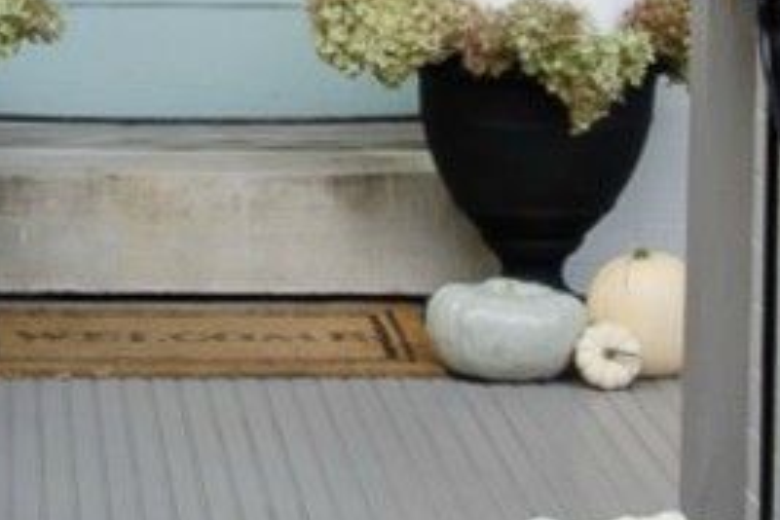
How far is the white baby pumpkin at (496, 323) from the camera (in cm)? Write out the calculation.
Endpoints: (424, 323), (587, 323)
Physical size ≈ 24.5 cm
Apparent size = 587 - 424 = 163 px
Focal length ≈ 3150 px
Depth = focal length * physical size / apparent size = 3150 * 24.5 / 163 = 473.5 cm
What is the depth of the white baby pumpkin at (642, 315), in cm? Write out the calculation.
Endpoints: (643, 250), (644, 378)
Physical size ≈ 19.7 cm
Apparent size = sqrt((644 - 643)^2 + (378 - 250)^2) = 128 px
Depth = focal length * physical size / apparent size = 3150 * 19.7 / 128 = 484.8 cm
